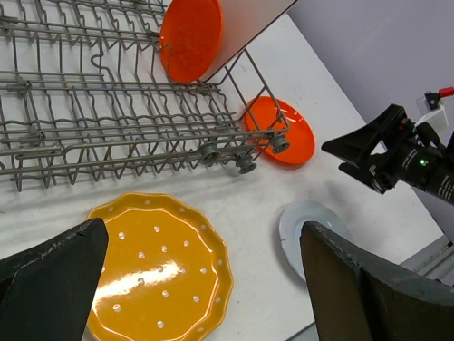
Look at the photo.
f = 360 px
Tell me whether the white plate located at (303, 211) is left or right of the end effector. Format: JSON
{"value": "right"}
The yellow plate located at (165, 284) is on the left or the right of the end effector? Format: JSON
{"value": "left"}
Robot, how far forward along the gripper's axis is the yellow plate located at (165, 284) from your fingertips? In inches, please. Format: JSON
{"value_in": 3.8}
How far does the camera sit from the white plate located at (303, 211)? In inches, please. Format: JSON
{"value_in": 22.4}
